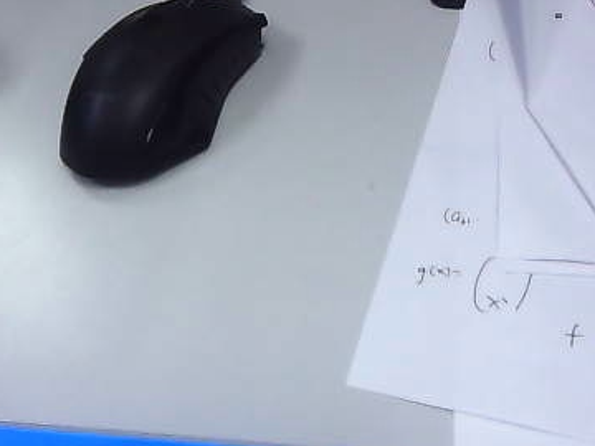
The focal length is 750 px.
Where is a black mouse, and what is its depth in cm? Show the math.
Pixel: (156, 78)
Endpoints: (90, 48), (217, 118)
Size in the image = sqrt((217 - 90)^2 + (118 - 48)^2) = 145 px
True size: about 6.1 cm
Distance from the camera = focal length * true size / size in the image = 750 * 6.1 / 145 = 31.6 cm
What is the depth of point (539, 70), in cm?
30.7
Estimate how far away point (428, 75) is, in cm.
31.9
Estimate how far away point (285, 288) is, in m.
0.250
